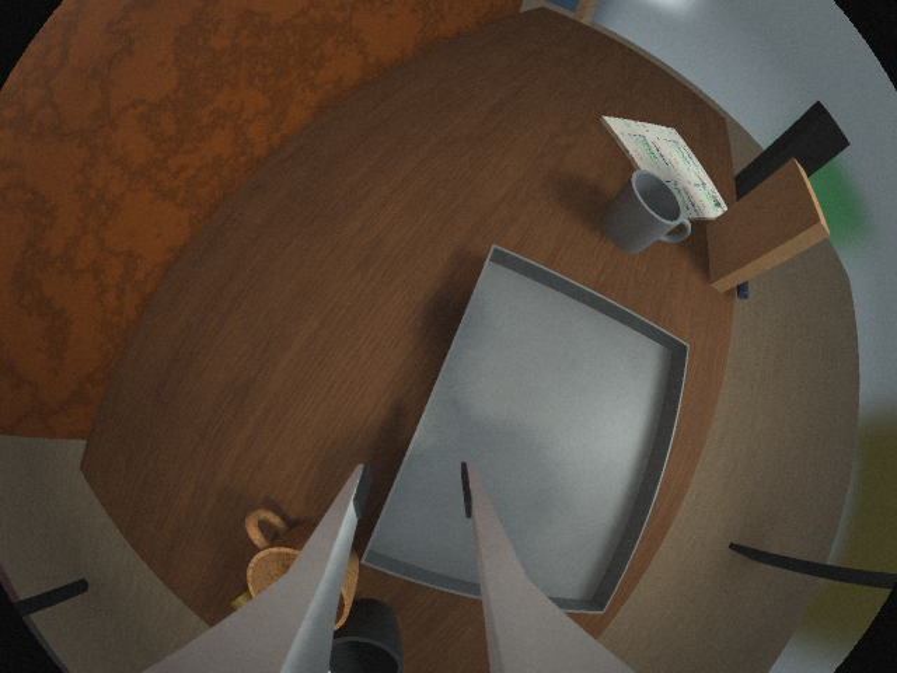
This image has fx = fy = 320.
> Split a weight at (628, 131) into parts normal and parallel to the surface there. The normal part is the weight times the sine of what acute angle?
90 deg
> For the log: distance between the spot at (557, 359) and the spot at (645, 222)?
17 cm
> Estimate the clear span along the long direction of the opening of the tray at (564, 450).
28 cm
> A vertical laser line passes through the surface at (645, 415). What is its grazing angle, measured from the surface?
90 deg
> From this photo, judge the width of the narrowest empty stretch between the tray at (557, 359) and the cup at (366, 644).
4 cm
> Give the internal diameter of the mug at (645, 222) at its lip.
6 cm
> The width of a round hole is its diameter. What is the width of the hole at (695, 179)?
5 cm
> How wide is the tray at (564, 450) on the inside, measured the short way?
23 cm
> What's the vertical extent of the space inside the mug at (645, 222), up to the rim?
7 cm
